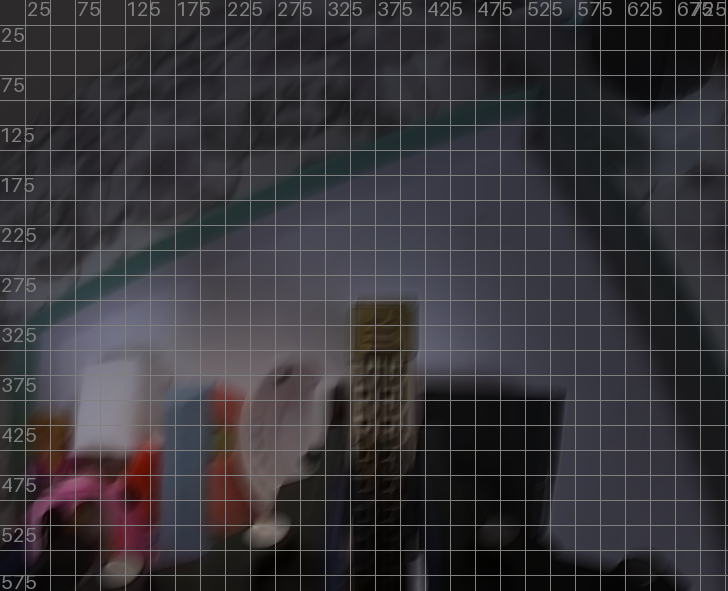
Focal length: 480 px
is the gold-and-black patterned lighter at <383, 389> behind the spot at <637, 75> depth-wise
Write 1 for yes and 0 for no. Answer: 0
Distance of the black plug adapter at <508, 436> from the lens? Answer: 4.9 inches
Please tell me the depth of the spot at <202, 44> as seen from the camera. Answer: 13.4 inches
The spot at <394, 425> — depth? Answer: 4.3 inches
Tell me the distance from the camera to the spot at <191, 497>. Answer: 5.4 inches
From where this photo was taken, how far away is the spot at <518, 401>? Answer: 5.0 inches
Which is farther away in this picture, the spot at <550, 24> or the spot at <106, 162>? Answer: The spot at <106, 162>
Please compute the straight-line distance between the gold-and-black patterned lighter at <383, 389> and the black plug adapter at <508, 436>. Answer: 1.6 inches
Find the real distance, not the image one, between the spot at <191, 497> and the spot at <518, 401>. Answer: 4.1 inches
